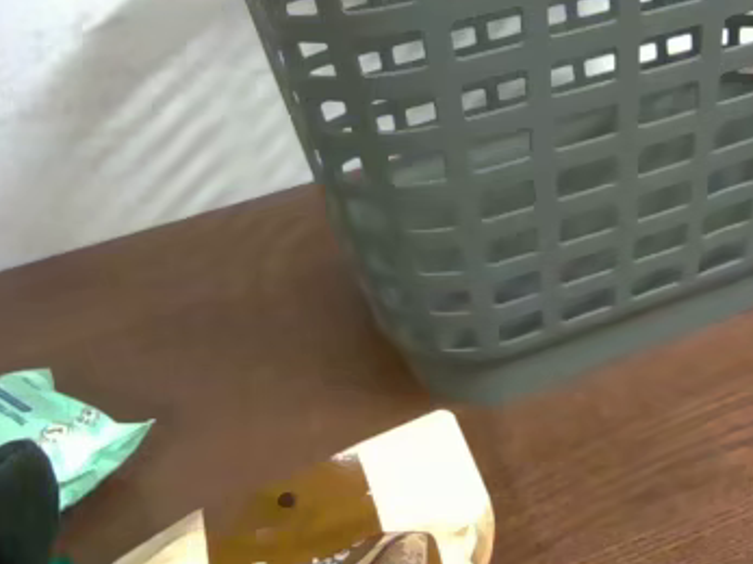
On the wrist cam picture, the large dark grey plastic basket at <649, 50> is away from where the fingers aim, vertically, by 1.5 cm up.
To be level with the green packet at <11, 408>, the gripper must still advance 20.3 cm.
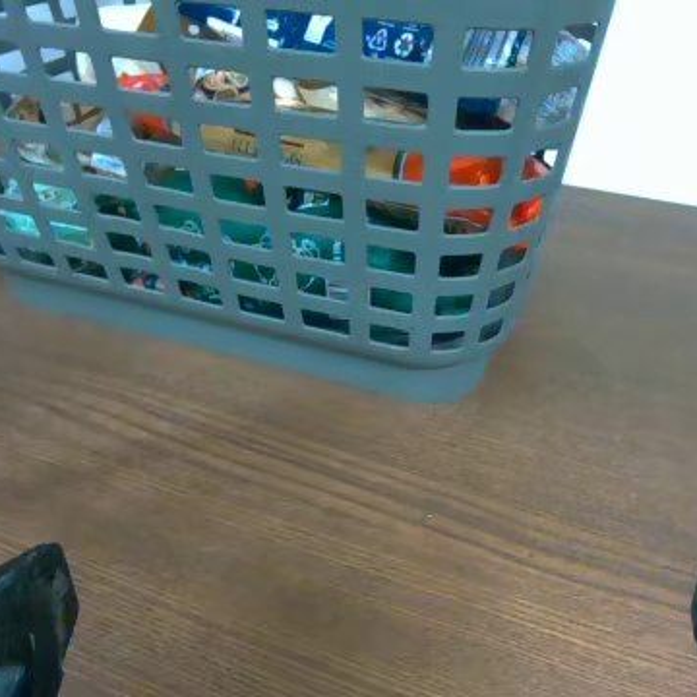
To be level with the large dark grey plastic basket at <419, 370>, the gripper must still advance 23.2 cm.
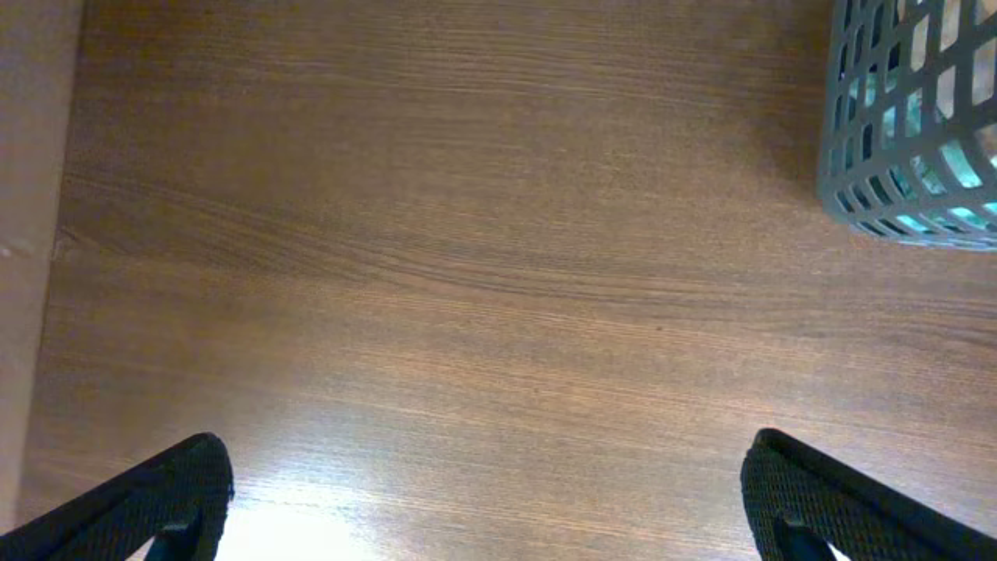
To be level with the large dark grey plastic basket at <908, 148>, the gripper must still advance 17.7 cm.
